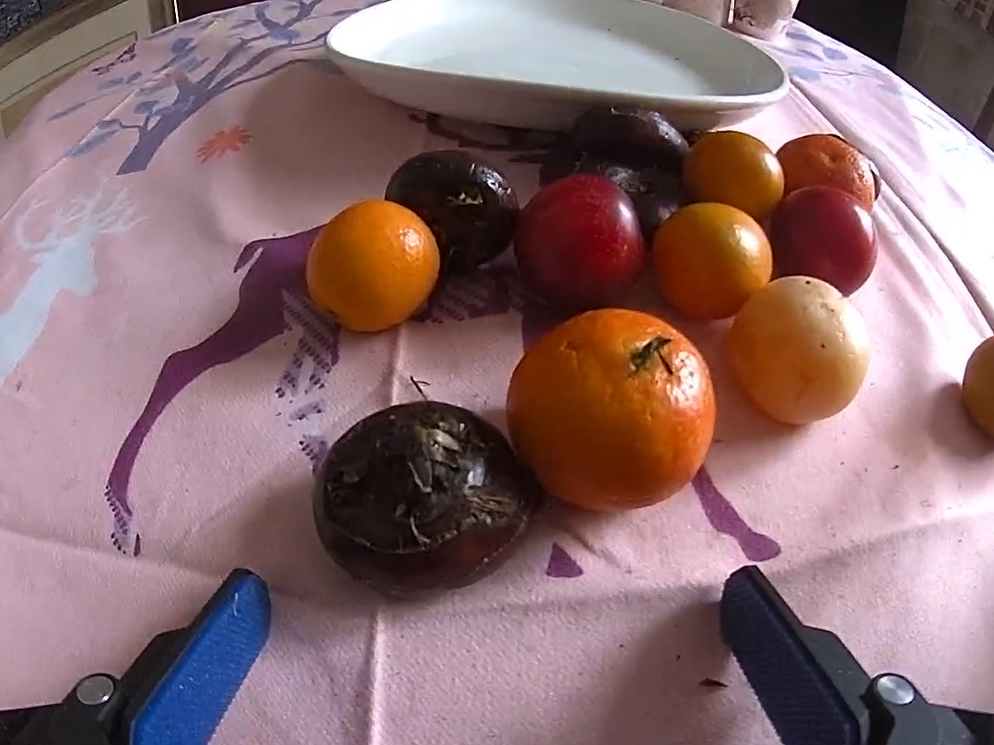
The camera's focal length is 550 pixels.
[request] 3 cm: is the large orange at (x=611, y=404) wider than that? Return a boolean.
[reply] True
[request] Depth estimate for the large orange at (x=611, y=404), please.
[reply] Around 10.2 cm
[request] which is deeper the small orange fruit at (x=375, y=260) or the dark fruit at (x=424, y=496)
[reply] The small orange fruit
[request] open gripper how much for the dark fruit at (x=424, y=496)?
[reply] Around 4.0 cm
